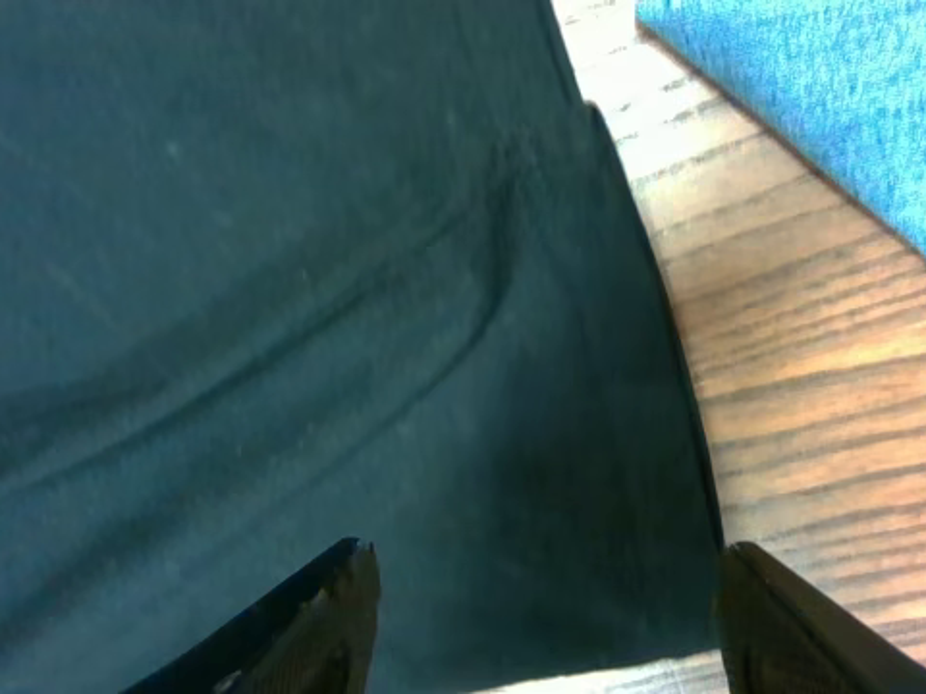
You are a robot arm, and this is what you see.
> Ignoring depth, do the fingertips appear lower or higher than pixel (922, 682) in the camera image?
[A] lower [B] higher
B
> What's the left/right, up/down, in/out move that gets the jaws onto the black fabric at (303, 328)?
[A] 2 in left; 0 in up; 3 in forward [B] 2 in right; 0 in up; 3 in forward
A
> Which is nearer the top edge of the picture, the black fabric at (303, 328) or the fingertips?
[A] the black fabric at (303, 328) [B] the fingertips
A
